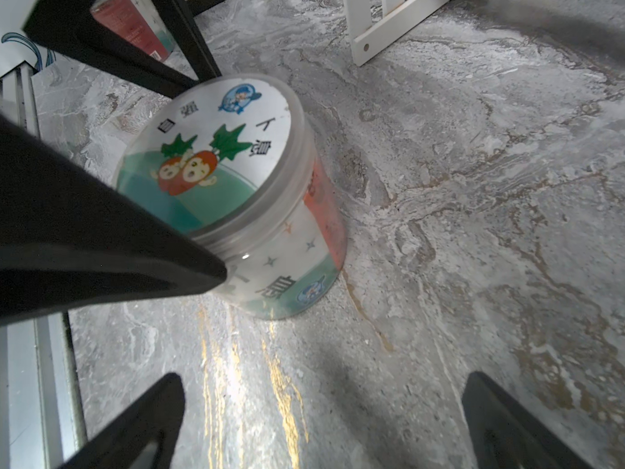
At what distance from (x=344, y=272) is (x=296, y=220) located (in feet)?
0.206

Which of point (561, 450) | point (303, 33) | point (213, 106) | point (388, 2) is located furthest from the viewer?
point (303, 33)

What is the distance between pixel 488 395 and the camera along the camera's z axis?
84 millimetres

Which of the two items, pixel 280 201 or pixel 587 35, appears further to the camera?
pixel 587 35

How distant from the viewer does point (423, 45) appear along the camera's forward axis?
0.242 metres

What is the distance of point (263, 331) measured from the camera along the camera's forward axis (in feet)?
0.559

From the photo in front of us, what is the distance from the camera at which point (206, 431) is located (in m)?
0.156

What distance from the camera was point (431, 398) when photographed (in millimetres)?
135

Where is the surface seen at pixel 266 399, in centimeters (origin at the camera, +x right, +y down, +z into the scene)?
(-2.2, 7.5, 15.4)

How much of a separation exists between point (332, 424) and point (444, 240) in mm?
103

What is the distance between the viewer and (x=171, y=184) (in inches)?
4.60

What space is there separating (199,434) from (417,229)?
15.0 centimetres

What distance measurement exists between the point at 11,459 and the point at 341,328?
19.3 centimetres

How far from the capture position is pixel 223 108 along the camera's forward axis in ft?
0.419

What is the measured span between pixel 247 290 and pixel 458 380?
10.0cm

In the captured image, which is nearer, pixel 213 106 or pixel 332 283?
pixel 213 106

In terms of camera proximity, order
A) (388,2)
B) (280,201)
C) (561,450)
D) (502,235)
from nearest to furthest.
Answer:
(561,450)
(280,201)
(502,235)
(388,2)

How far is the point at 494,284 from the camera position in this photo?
5.80 inches

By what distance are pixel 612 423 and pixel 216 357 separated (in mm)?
178

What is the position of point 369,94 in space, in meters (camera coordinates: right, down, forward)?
(0.045, -0.104, 0.233)

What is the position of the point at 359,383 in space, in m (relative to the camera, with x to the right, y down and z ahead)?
(0.023, 0.065, 0.145)

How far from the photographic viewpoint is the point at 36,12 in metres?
0.122
